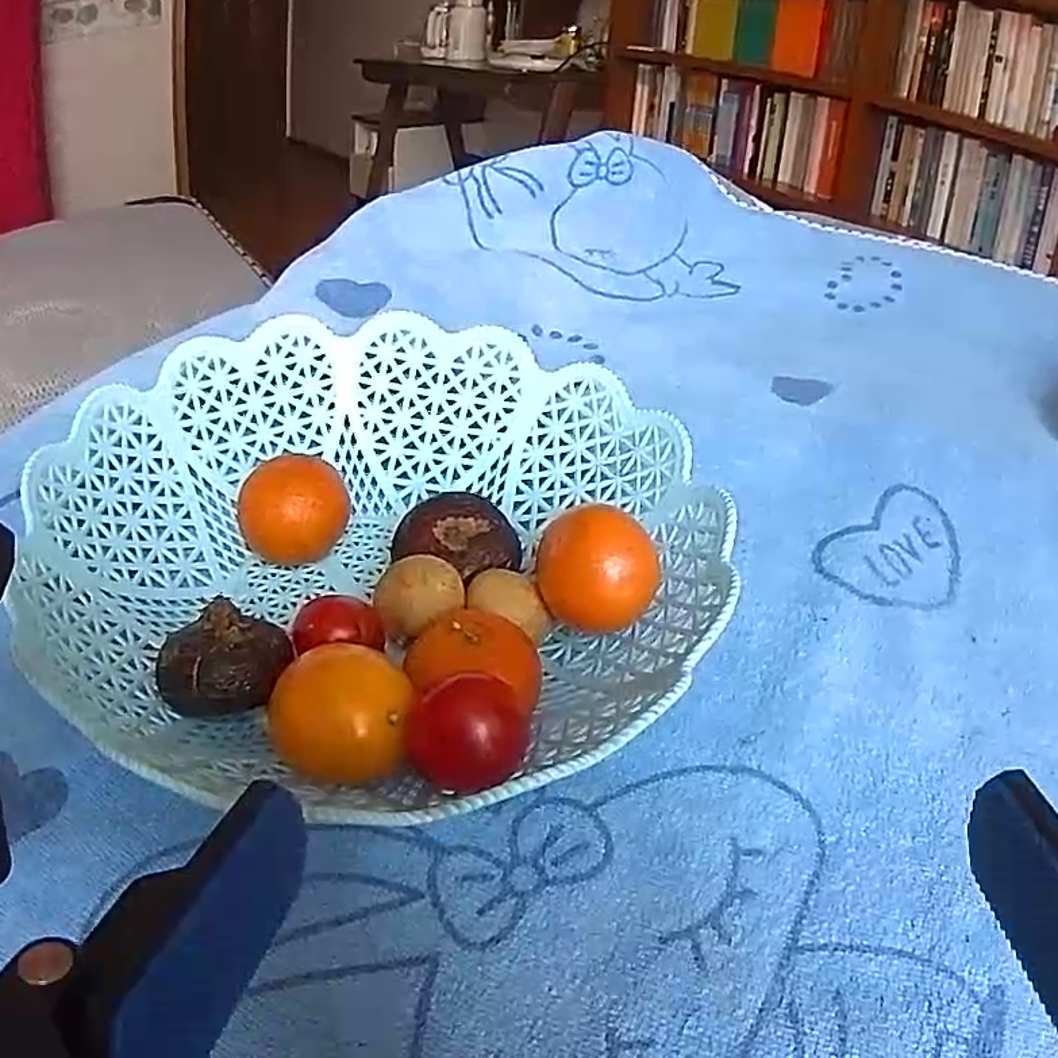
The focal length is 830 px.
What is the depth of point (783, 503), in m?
0.336
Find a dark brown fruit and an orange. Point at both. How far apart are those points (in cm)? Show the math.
Dark brown fruit: at (220, 665), depth ≈ 19.6 cm
Orange: at (595, 566), depth ≈ 23.4 cm
Offset in the image plane ≈ 10.0 cm
Depth offset = 23.4 - 19.6 = 3.8 cm
Total distance = sqrt(offset in the image plane^2 + depth offset^2) = sqrt(10.0^2 + 3.8^2) = 10.7 cm
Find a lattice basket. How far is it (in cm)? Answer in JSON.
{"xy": [130, 506], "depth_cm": 24.0}
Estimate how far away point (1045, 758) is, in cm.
24.2
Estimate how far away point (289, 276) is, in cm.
35.7
